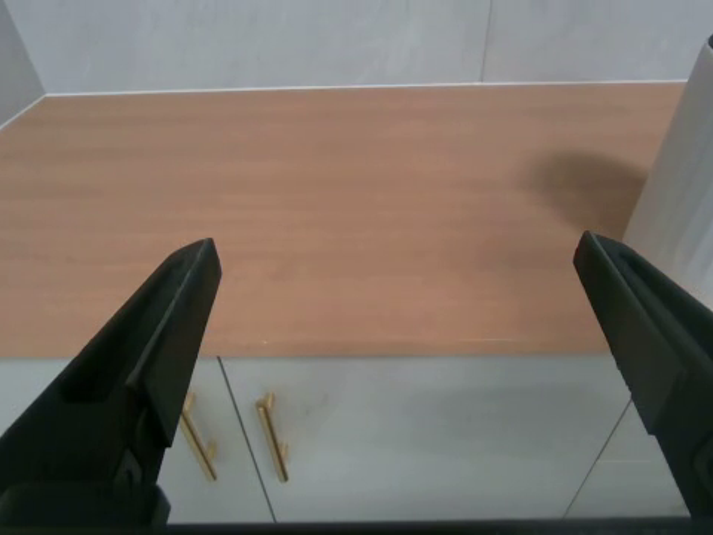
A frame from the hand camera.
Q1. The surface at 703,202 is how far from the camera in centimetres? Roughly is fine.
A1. 38

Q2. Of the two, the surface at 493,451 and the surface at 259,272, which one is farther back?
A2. surface at 493,451

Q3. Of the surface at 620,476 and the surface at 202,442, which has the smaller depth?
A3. surface at 202,442

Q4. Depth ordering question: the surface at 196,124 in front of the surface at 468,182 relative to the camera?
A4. no

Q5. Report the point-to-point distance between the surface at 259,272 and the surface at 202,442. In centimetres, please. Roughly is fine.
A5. 20

